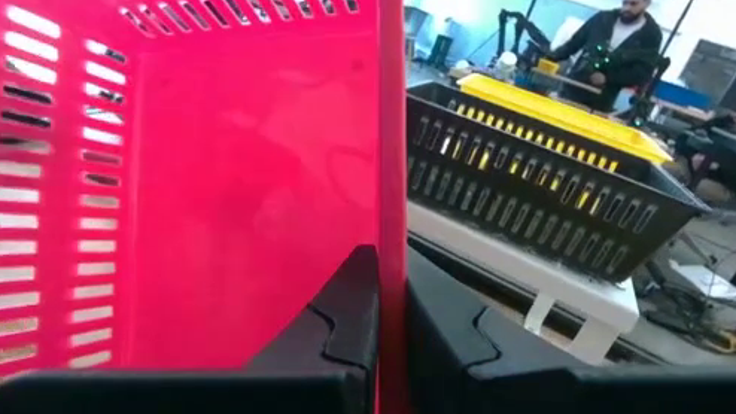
Q1. How much farther off is the spot at (528, 67) than the spot at (230, 85)?
A1. 2745 mm

Q2. Where along the depth axis is the spot at (209, 39), counting from the camera?
A2. 156 mm

Q3. Does the spot at (511, 231) sit beyond the 400 mm mark from the camera? Answer yes or no.
A3. No

Q4. I want the depth gap: how far behind the spot at (182, 377) is the spot at (502, 340)?
A4. 30 mm

Q5. What is the depth value of the spot at (681, 212)?
A5. 218 mm

Q6. Give me the direct distance from the spot at (230, 85) to the spot at (511, 231).
A6. 155 mm

